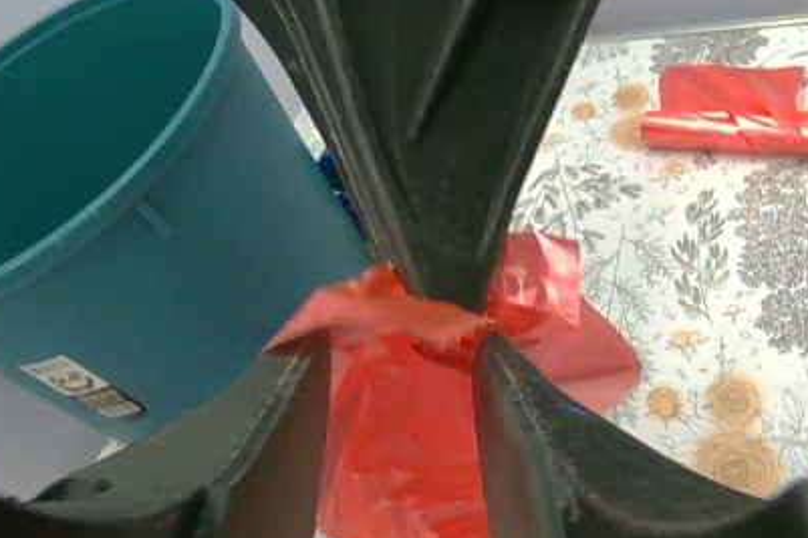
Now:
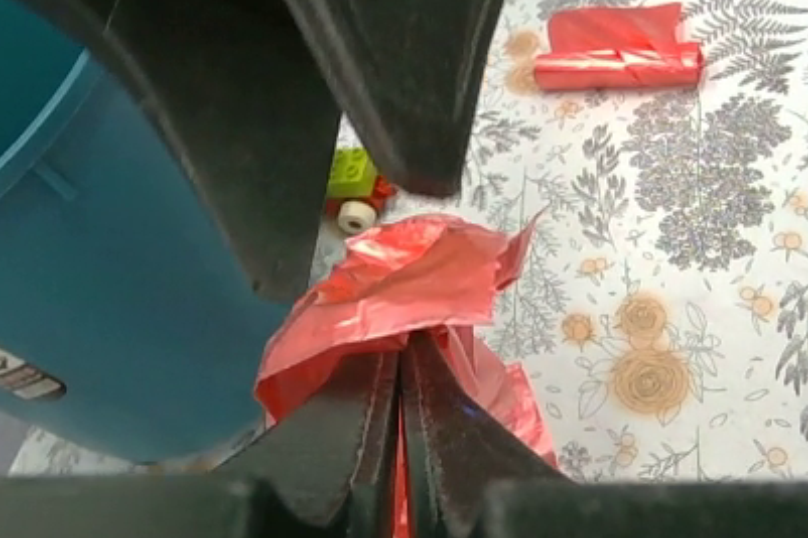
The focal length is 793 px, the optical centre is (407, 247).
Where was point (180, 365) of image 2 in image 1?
hidden
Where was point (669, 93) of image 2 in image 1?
[784, 162]
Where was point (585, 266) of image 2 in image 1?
[677, 338]
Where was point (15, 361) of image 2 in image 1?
[100, 382]
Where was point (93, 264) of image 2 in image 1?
[182, 297]
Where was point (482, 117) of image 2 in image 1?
[583, 174]
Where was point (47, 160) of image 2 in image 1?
[147, 197]
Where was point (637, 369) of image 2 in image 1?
[724, 455]
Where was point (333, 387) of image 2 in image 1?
on the gripper
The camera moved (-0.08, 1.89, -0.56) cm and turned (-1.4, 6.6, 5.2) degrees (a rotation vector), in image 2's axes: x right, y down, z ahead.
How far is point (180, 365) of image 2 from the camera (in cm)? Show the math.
Match in image 1: hidden, so can't triangulate
Estimated depth ≈ 45.0 cm
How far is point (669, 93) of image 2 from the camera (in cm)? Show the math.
Match in image 1: (784, 162)
Lens distortion: small
Corrected for the turn = (784, 162) rotated by (1.4, -6.6, -5.2) degrees = (669, 118)
Parallax in y = 118 - 93 = 25 px
Pixels from centre = 118 - 247 = -129 px
Depth = (focal length * move down - pixels from centre * move ahead) / parallax = (793 * 1.89 - (-129) * (-0.56)) / 25 = (1498.77 - 72.24) / 25 = 1426.53 / 25 = 57.1 cm
